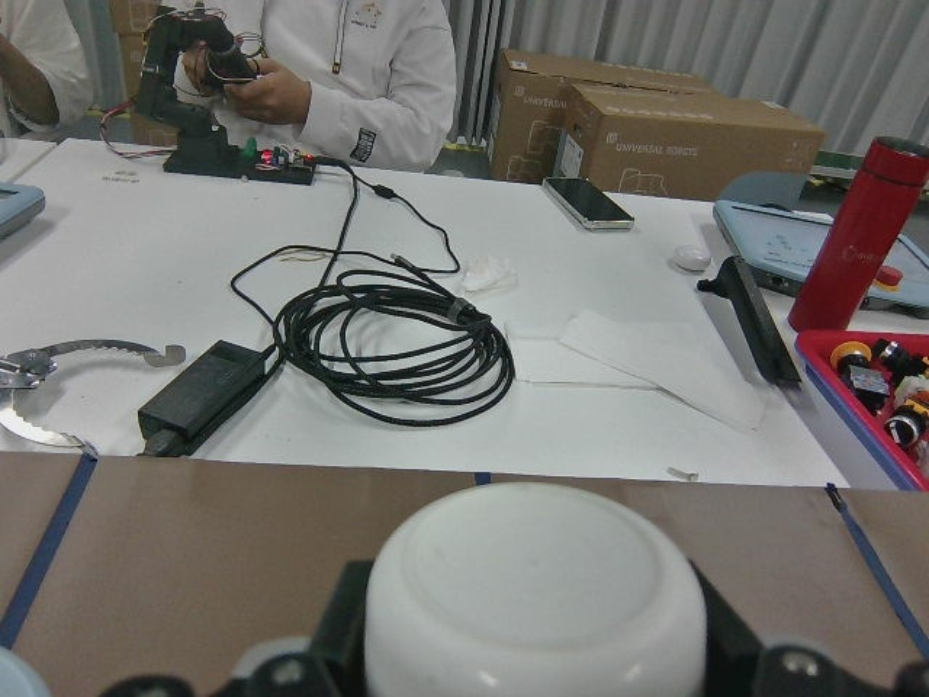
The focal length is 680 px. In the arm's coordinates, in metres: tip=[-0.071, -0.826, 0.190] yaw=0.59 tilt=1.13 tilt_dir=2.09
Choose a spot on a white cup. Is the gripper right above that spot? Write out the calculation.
White cup: at (534, 590)
Going straight down, the gripper lands at: (517, 591)
Error right in the picture ≈ -0.005 m (as if seen from straight overhead; perspective puts the point's pixel right of the landing spot)
Error up in the picture ≈ -0.031 m
Picture right, in the arm's axes = (cos(yaw), sin(yaw)) = (cos(0.59), sin(0.59)) = (0.831, 0.556)
Picture up, in the arm's axes = (-sin(yaw), cos(yaw)) = (-0.556, 0.831)
Move = error right × picture right + error up × picture up = -0.005 × (0.831, 0.556) + (-0.031) × (-0.556, 0.831) = (0.013, -0.029) m
New position = tip + move = (-0.071, -0.826) + (0.013, -0.029) = (-0.058, -0.855) m
Distance to move = √(0.013² + (-0.029)²) = 0.032 m
Lined up (within 0.02 m)? 0.032 ≥ 0.02, so no
